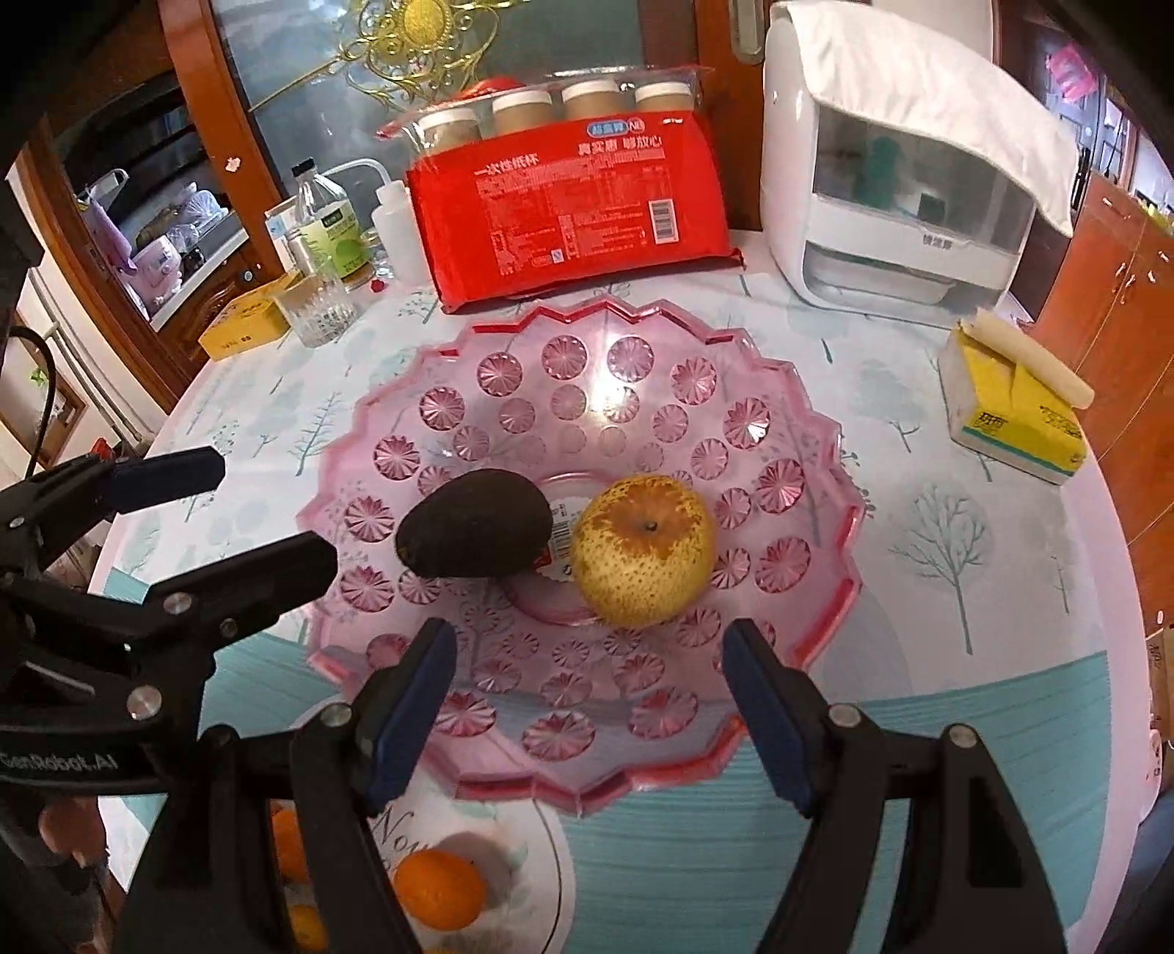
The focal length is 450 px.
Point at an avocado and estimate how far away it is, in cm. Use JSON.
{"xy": [486, 525], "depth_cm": 21.0}
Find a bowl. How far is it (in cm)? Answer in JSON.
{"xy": [569, 710], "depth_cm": 17.6}
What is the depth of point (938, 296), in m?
0.304
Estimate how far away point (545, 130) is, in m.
0.281
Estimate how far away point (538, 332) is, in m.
0.275
